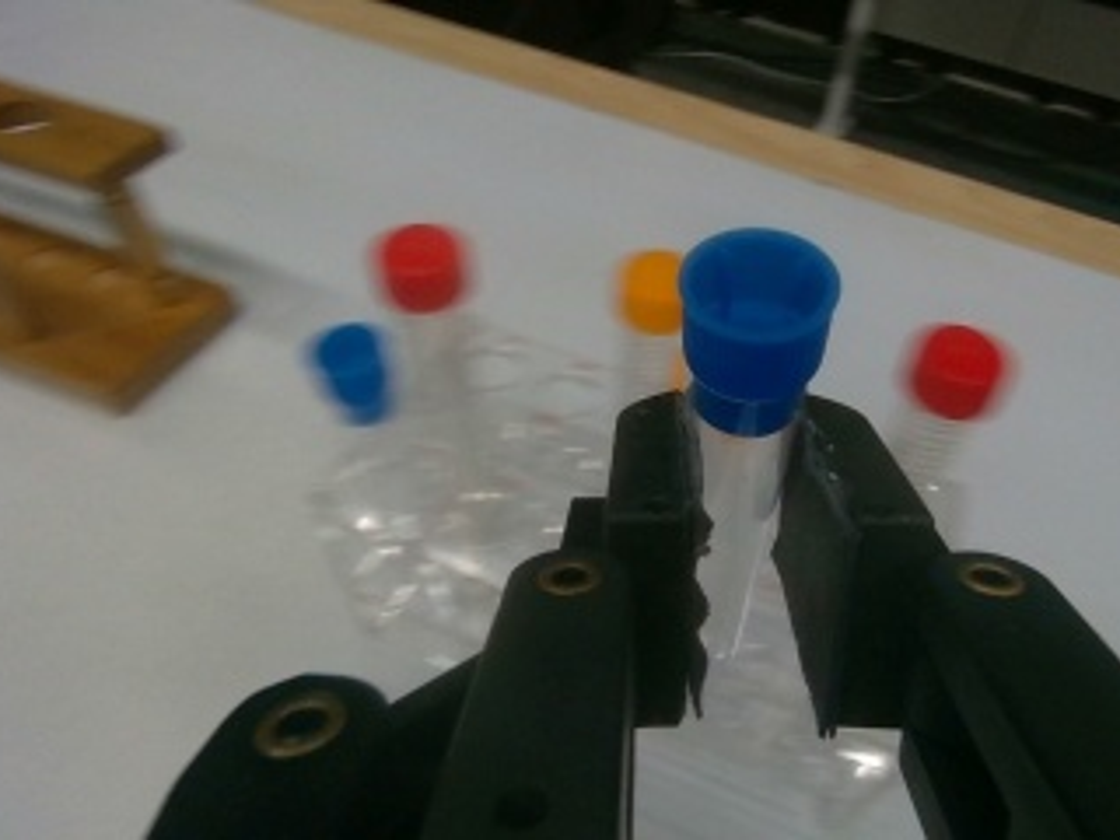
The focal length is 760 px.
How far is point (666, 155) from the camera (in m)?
0.447
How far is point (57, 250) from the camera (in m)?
0.319
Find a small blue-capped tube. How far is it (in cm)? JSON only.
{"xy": [351, 372], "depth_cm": 15.6}
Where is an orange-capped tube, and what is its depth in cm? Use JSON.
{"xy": [649, 288], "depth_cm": 17.6}
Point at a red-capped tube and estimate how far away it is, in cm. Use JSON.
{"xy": [421, 267], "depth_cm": 16.4}
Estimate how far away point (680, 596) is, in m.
0.078
